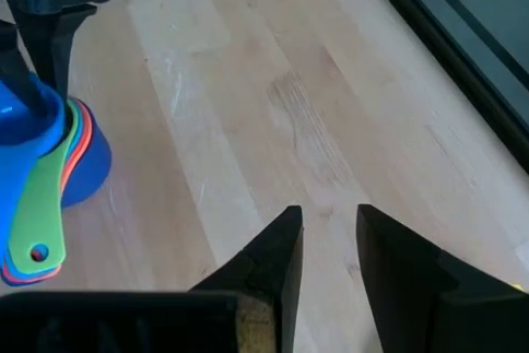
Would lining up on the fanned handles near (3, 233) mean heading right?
no
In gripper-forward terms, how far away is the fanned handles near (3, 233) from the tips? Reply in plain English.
The forward distance from the fingertips along the approach axis to the fanned handles near (3, 233) is 7.9cm.
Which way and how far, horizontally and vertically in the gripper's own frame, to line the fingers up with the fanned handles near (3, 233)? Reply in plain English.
The sideways and vertical offset from the gripper's axis to the fanned handles near (3, 233) is 17.9cm to the left and 5.6cm down.
